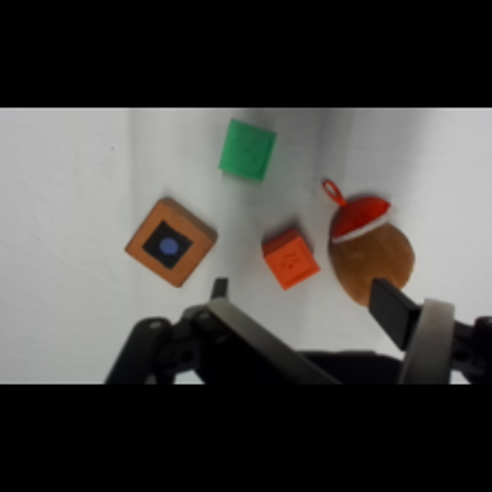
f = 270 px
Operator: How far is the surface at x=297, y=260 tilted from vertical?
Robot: approx. 86°
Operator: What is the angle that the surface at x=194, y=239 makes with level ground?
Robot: approx. 1°
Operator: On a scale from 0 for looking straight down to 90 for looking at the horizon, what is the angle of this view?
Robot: approx. 15°
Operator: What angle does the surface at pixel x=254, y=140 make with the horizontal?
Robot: approx. 3°
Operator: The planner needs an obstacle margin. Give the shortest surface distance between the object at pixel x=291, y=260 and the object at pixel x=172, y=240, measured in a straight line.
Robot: approx. 0.067 m
